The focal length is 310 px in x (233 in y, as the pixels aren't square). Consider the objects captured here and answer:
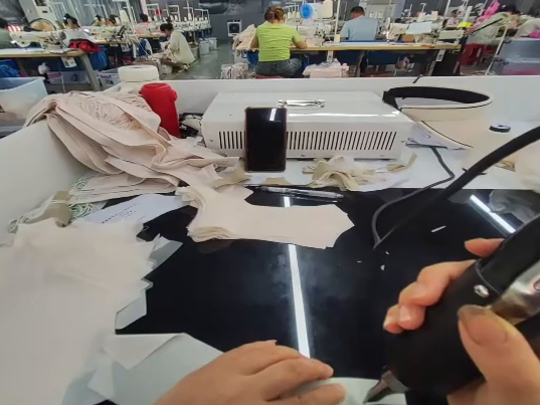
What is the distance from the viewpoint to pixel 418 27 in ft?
9.232

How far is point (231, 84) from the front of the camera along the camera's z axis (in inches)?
29.50

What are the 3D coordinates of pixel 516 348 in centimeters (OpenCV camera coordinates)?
(9.3, 7.3, 13.5)

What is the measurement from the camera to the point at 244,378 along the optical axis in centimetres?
22.0

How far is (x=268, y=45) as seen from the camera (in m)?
2.485

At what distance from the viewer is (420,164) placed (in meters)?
0.619

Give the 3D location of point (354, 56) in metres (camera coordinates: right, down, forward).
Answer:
(0.862, -1.998, 3.098)

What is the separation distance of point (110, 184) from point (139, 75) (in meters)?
0.376

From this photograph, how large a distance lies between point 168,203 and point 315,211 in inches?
8.63

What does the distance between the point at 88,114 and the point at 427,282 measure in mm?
538

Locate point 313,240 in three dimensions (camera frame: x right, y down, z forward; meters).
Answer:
(0.053, 0.062, 0.406)

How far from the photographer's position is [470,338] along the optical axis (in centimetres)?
14.0

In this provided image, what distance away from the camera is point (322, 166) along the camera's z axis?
0.569 meters

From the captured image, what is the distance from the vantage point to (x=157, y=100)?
1.984 feet

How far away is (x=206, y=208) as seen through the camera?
43.4 cm
